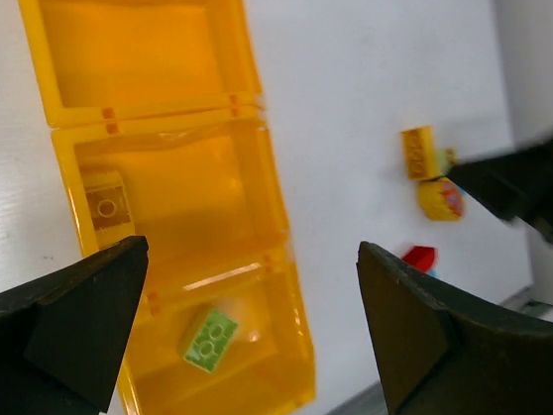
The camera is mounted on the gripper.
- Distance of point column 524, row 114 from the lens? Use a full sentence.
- Seen from the camera, point column 524, row 114 lies at a depth of 64.9 cm.
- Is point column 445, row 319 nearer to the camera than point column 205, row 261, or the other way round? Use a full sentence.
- Of point column 445, row 319 and point column 205, row 261, the one nearer the lens is point column 445, row 319.
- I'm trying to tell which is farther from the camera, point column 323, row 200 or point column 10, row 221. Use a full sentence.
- Looking at point column 323, row 200 and point column 10, row 221, the one further back is point column 323, row 200.
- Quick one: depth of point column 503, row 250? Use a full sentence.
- Measured from the camera, point column 503, row 250 is 61.0 cm away.
